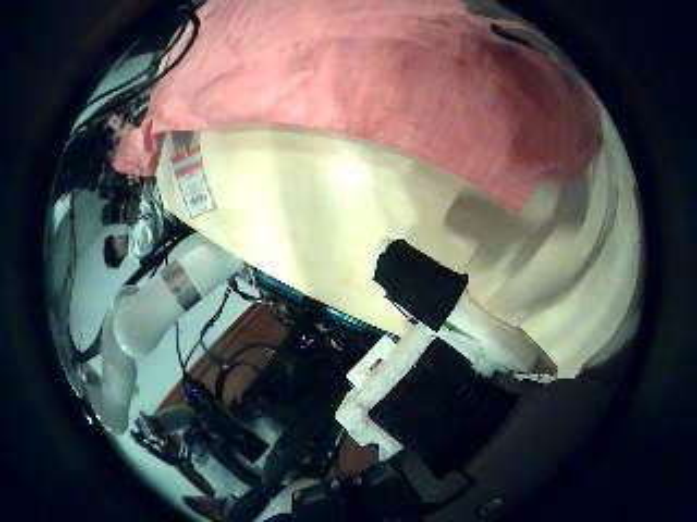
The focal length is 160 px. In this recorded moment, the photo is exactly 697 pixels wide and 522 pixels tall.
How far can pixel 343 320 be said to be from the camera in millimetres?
290

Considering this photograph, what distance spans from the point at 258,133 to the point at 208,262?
0.887ft

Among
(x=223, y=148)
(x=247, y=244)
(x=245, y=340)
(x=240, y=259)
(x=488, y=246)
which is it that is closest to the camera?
(x=488, y=246)

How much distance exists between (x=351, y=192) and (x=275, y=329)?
1.690 m

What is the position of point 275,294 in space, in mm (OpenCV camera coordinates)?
(-158, 88, 359)

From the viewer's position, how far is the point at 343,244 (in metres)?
0.131

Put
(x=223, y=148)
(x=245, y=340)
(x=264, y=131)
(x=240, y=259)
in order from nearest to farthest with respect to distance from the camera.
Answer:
(x=264, y=131) < (x=223, y=148) < (x=240, y=259) < (x=245, y=340)

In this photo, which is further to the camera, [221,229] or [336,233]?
[221,229]

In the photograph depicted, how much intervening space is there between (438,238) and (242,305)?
1.811 m

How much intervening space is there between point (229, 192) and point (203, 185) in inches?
3.04

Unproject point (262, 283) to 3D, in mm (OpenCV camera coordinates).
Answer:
(-194, 64, 364)

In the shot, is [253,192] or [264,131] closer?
[264,131]

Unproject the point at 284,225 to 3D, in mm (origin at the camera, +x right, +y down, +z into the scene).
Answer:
(-56, -30, 149)

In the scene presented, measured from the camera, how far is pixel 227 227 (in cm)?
20.4

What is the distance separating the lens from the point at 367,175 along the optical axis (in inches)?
3.67

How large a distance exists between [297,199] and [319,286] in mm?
95

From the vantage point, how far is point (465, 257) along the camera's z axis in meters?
0.092

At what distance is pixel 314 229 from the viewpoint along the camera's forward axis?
0.135 metres

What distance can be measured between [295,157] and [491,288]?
17.1 centimetres

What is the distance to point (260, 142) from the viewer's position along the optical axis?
10.9 cm

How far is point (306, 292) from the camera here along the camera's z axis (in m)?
0.197

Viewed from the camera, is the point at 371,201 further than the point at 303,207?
No

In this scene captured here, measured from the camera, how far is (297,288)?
0.201m
